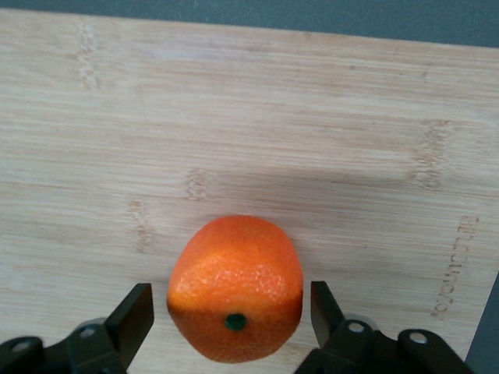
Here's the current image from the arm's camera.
**How far left or right should I steer the arm to line up with the wooden board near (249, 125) in inches? Use signs: + is right.**
0.4

**For the fingers to point straight at the orange, how much horizontal and vertical travel is needed in inches? Positive means right and up.**
(0.1, 1.0)

